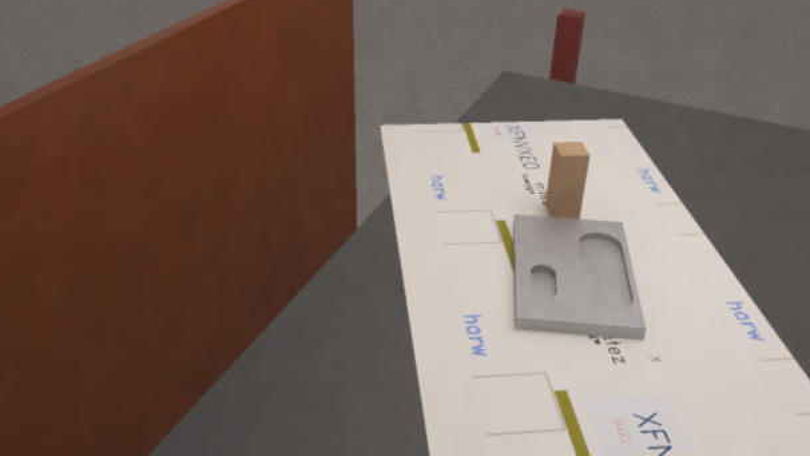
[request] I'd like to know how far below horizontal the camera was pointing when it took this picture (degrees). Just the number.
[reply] 34
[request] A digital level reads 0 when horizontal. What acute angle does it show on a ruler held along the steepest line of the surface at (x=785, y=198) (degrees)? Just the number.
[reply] 0
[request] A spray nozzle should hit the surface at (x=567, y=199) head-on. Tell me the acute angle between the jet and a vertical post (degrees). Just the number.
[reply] 90
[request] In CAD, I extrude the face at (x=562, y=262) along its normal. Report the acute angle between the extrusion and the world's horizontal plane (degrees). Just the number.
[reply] 90
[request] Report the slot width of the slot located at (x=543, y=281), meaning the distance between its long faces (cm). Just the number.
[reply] 2.5
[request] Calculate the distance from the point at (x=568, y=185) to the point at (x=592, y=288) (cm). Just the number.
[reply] 13.6
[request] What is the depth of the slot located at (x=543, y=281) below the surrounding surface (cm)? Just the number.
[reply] 0.9
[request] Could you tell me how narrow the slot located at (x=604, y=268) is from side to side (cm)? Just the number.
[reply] 4.5
